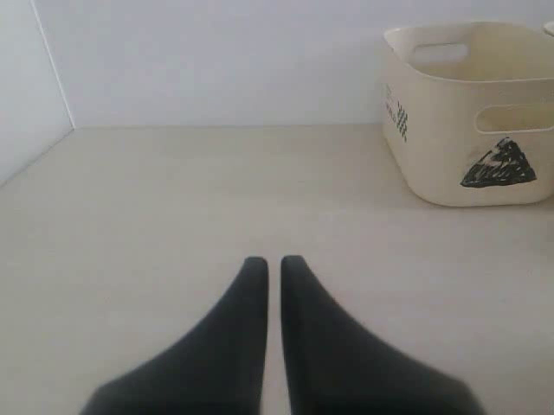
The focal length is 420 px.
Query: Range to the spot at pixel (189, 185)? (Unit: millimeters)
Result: 530
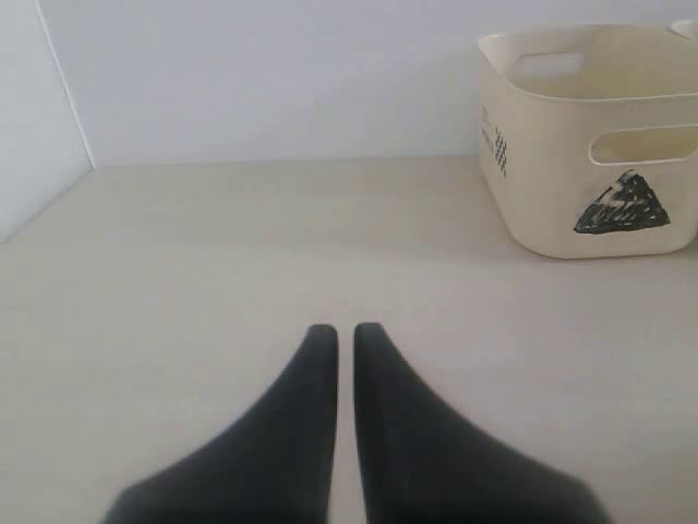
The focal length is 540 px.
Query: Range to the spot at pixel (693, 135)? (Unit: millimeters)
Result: 473
